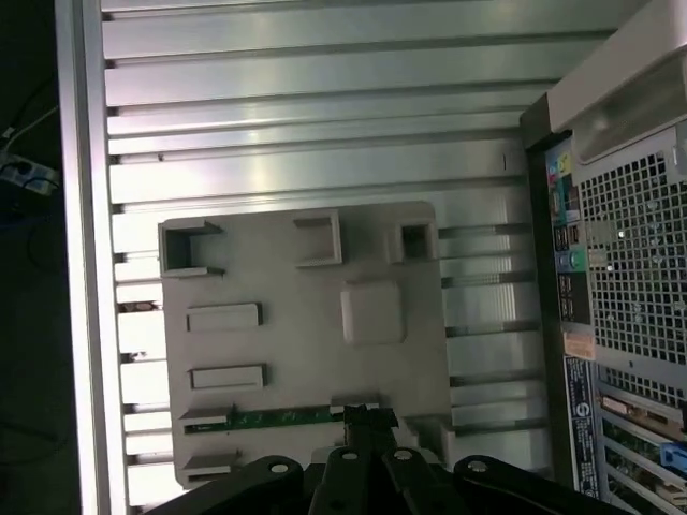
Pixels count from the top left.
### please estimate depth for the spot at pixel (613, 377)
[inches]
10.8 in

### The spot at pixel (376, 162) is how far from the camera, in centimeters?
34.6 cm

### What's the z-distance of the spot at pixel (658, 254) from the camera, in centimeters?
22.3 cm

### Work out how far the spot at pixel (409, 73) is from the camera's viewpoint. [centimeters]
34.8 cm

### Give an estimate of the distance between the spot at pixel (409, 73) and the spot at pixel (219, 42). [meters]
0.158 m

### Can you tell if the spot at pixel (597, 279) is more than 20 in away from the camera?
No

